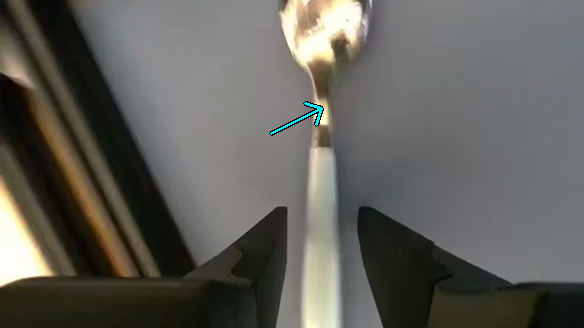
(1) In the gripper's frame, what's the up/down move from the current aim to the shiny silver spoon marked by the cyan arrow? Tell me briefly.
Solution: Approximately 1.6 in up.
